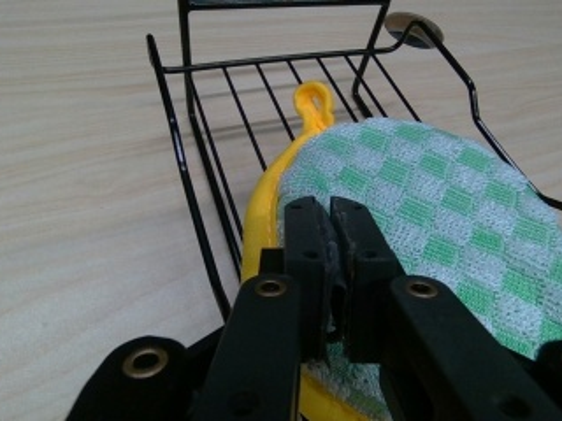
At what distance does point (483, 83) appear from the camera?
27.9 centimetres

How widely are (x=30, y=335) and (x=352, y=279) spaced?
13.5cm

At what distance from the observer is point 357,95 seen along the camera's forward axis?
0.246 m

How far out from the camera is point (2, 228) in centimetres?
16.9

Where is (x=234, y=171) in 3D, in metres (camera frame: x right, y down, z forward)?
(-0.025, -0.021, 0.204)

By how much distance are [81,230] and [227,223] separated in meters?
0.065

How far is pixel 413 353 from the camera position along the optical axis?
0.061 metres

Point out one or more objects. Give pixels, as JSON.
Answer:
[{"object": "pot holder", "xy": [445, 202]}]

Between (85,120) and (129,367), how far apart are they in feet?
0.612

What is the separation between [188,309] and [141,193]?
6.4cm

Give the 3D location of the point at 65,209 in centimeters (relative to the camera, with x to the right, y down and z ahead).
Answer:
(-10.0, 0.0, 17.8)

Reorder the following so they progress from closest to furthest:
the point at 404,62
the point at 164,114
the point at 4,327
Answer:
the point at 4,327
the point at 164,114
the point at 404,62

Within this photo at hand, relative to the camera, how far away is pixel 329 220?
0.352ft

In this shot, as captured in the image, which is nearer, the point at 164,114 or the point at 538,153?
the point at 164,114

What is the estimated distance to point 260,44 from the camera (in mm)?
265

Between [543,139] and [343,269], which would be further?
[543,139]

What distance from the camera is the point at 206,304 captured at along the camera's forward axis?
6.42 inches

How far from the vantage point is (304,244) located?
8.5 cm
